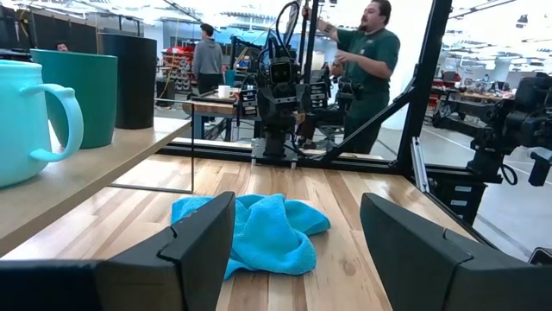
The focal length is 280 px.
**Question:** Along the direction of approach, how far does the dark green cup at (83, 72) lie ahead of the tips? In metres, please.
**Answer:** 0.200 m.

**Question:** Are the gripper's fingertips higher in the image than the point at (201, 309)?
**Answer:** Yes.

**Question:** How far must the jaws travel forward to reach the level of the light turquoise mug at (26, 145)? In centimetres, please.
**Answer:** 10.4 cm.

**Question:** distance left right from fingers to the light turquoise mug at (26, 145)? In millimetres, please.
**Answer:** Left by 202 mm.

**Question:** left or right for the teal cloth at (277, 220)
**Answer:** Left.

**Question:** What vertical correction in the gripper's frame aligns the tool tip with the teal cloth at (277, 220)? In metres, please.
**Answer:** Down by 0.156 m.

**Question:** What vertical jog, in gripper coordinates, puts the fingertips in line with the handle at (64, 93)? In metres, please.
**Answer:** Up by 0.030 m.

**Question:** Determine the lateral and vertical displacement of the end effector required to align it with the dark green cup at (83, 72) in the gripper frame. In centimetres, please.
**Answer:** Left by 21.1 cm, then up by 4.1 cm.

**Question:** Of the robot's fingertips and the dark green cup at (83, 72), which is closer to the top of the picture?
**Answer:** The dark green cup at (83, 72).

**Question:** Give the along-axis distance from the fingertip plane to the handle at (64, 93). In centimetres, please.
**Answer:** 10.8 cm.

